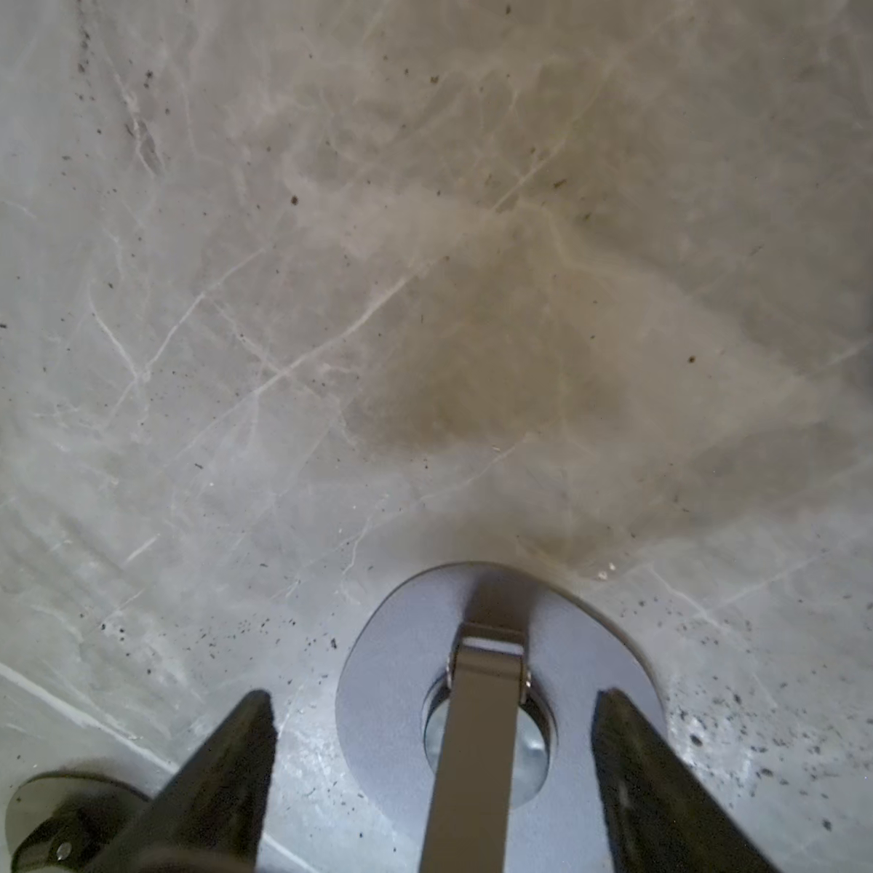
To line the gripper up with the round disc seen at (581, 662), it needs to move 1.5 inches right.
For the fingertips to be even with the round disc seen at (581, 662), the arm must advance 1.1 inches.
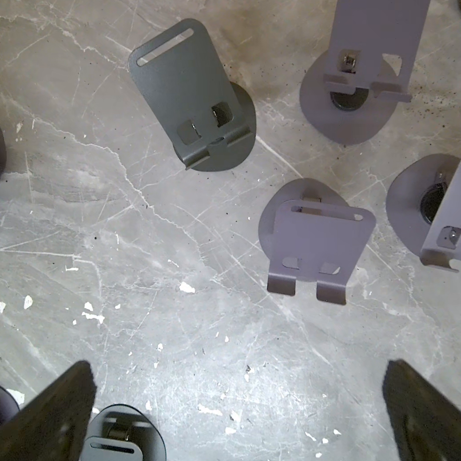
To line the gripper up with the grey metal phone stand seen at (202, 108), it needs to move 1.0 inches left.
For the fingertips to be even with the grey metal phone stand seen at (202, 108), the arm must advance 6.6 inches.
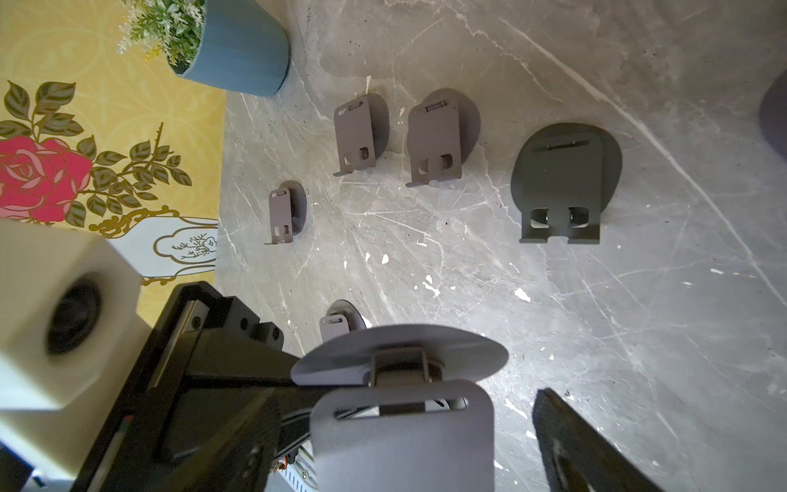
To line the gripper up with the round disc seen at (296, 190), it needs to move 6.8 inches left.
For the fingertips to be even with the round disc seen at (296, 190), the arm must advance 14.5 inches.
